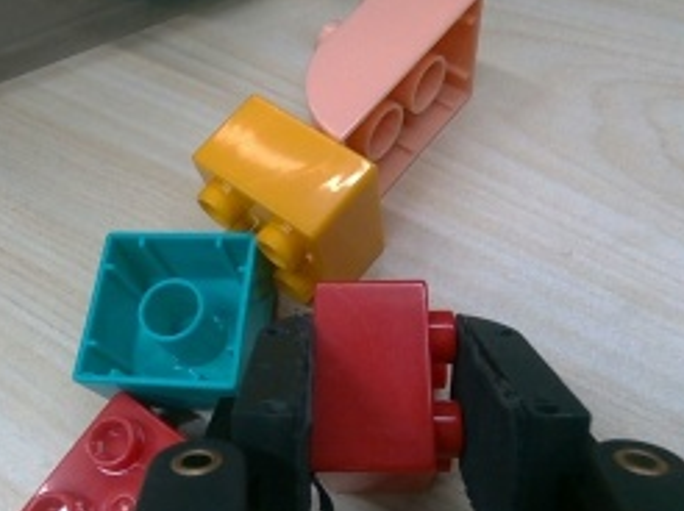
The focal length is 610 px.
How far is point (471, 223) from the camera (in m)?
0.14
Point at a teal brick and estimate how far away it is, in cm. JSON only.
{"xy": [173, 317], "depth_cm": 12.5}
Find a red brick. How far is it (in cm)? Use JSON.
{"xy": [373, 373], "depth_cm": 9.0}
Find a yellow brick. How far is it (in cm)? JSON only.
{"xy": [293, 181], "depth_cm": 11.2}
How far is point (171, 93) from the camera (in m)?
0.17
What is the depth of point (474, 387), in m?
0.09
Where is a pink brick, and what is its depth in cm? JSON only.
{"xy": [412, 62], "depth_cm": 12.0}
